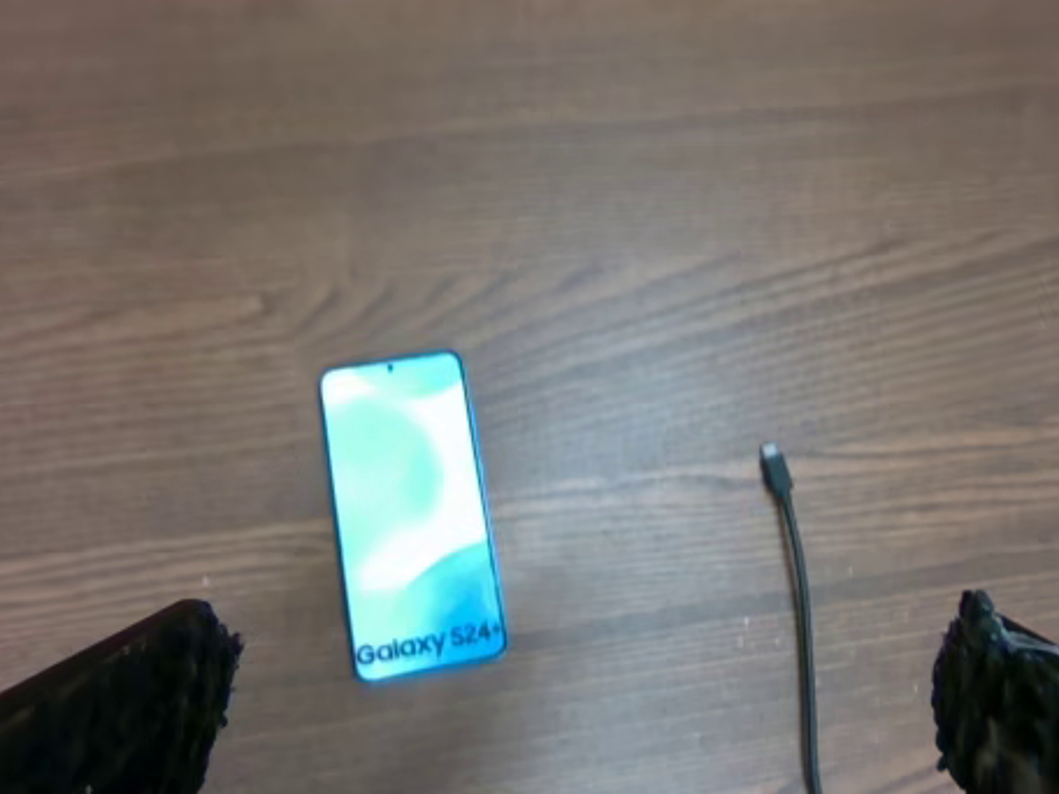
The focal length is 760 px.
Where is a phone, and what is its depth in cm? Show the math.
Location: (419, 565)
Edges: (386, 361), (433, 668)
Size in pixels = √((433 - 386)² + (668 - 361)²) = 311 px
Actual size ≈ 15.6 cm
Depth = focal length × actual size / size in pixels = 760 × 15.6 / 311 = 38.1 cm
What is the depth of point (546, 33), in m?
0.462
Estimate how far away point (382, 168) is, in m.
0.429
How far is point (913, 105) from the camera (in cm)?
48.4
